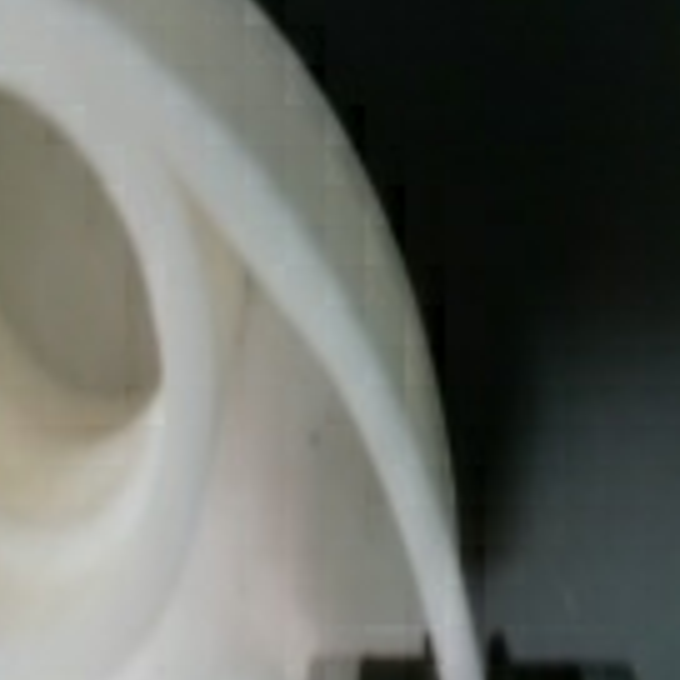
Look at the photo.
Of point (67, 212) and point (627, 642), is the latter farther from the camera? Yes.
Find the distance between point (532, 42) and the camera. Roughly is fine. Approximately 3 in.
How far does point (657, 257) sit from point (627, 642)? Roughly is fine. Approximately 1 in.
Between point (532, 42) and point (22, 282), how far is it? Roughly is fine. Approximately 2 in.
